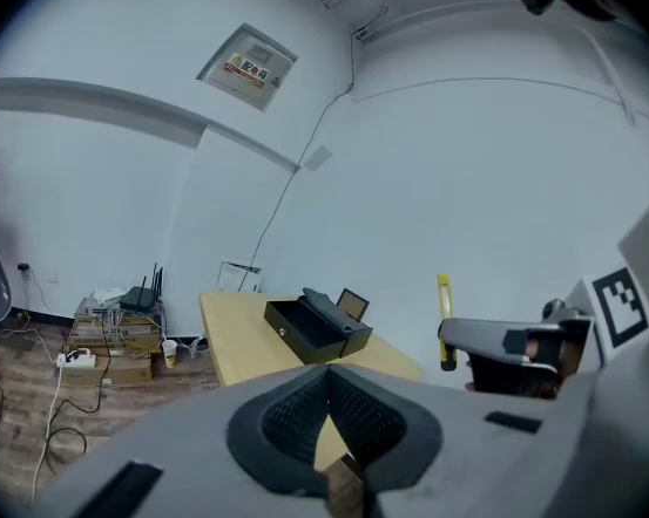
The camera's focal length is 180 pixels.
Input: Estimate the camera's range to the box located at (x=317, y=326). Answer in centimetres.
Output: ~53.3 cm
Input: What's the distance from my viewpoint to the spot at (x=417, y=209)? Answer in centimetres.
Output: ~69.3 cm
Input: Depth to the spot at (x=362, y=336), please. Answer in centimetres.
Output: ~50.7 cm
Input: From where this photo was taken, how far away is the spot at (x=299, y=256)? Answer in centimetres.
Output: ~113.5 cm
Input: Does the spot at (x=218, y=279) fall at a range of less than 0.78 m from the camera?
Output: nope
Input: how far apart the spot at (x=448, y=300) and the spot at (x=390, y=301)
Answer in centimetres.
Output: ~58.4 cm
